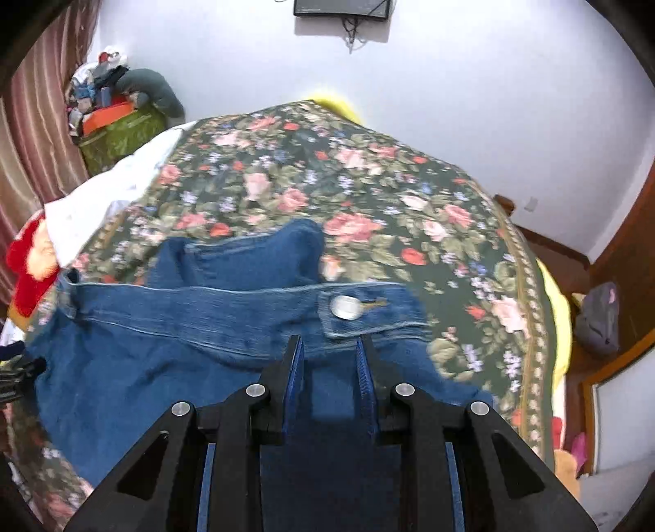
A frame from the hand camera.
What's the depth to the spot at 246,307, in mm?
171 millimetres
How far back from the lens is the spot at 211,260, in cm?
21 centimetres
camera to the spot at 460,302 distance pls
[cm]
23 centimetres
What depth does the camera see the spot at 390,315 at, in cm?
16 centimetres
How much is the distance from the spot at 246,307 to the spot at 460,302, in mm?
203 millimetres
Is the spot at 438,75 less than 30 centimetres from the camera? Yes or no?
no
